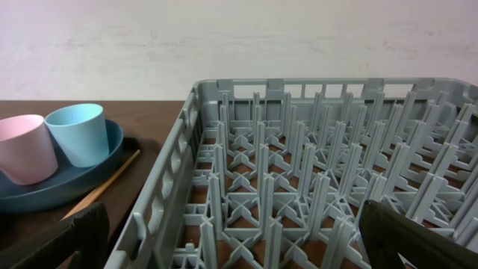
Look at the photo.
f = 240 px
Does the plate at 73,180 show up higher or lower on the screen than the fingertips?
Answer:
The plate at 73,180 is higher in the photo.
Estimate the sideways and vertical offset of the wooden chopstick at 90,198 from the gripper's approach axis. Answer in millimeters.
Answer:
The gripper should go 198 mm left and 143 mm down.
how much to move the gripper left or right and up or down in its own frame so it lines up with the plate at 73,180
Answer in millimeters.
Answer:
The in-plane displacement from the gripper axis to the plate at 73,180 amounts to 207 mm left and 109 mm down.
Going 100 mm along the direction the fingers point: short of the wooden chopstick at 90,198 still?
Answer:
yep
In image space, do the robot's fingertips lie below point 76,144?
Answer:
Yep.
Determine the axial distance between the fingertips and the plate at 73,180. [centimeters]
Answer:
17.8 cm from the fingertips.
